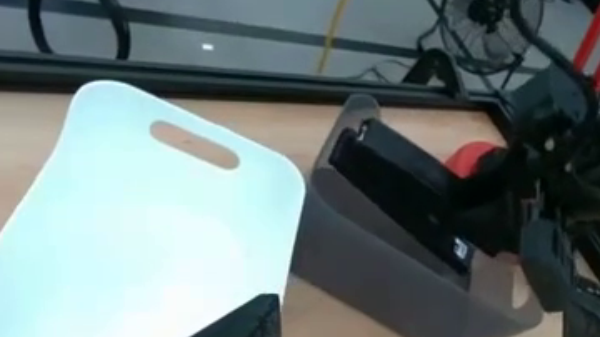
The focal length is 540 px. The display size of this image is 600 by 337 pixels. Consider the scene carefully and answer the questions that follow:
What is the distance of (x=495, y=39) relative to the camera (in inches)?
101.44

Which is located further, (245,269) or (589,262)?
(589,262)

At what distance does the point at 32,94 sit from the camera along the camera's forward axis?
40.7cm

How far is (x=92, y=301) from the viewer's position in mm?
327

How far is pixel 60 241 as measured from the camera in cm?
34.2

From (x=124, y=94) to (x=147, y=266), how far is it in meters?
0.108

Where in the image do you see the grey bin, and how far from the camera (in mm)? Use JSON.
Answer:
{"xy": [397, 294], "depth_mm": 374}

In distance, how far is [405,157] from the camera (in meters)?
0.400

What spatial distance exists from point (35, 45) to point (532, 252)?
63.85 inches

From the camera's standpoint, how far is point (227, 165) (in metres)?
0.363

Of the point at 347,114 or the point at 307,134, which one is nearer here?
the point at 347,114

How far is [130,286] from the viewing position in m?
0.343

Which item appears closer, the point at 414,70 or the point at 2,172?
the point at 2,172

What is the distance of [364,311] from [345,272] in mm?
45

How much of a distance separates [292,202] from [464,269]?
14.4cm

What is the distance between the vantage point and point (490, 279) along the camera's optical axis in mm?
438

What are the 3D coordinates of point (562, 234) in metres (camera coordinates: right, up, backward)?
(0.159, -0.039, -0.307)

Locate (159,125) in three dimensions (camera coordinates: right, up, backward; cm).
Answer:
(-8.5, 2.5, -34.9)
